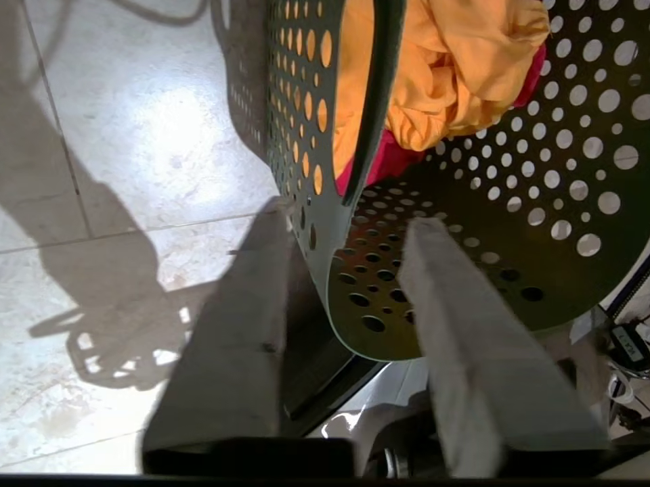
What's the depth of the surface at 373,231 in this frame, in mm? Roughly 475 mm from the viewpoint.
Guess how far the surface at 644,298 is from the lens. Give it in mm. Roughly 1017 mm from the viewpoint.
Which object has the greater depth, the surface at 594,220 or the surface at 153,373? The surface at 153,373 is further away.
